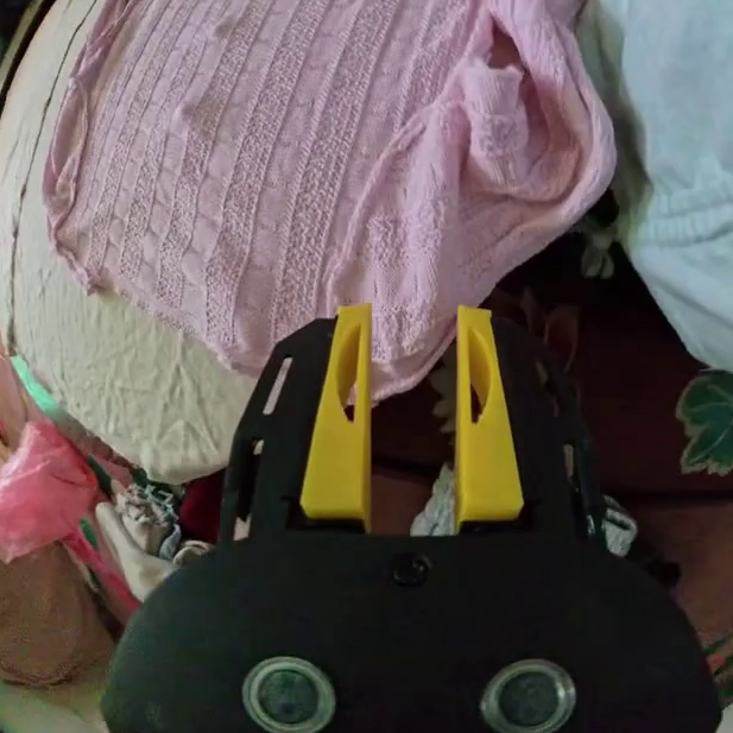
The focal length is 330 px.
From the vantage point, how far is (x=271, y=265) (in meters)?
0.231

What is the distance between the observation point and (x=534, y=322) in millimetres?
266

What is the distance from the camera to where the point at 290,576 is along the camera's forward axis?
0.053m

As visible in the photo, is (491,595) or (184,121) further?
(184,121)

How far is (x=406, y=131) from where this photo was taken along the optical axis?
0.178 metres

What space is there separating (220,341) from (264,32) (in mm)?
256

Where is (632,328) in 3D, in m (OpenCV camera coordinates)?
(0.239, -0.026, 0.239)

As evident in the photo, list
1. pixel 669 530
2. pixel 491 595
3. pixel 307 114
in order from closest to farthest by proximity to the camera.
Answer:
pixel 491 595 → pixel 307 114 → pixel 669 530

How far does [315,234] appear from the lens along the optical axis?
21.6 cm

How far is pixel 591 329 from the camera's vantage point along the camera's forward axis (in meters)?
0.251

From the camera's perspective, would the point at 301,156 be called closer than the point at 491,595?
No

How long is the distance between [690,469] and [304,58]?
551 millimetres

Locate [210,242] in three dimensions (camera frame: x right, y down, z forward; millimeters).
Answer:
(-124, -90, 235)

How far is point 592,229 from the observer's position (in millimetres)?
206

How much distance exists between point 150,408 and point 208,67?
12.69 inches

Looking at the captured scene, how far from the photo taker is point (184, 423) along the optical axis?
302mm

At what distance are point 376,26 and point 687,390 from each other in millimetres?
433

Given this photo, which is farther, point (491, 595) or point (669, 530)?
point (669, 530)

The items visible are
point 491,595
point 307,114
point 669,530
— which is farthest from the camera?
point 669,530

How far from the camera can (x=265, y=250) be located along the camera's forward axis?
22.9 cm

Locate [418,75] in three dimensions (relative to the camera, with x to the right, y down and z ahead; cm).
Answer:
(2.9, -19.4, 16.7)

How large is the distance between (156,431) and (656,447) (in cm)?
51.9

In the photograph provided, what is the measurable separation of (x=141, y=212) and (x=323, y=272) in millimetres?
201
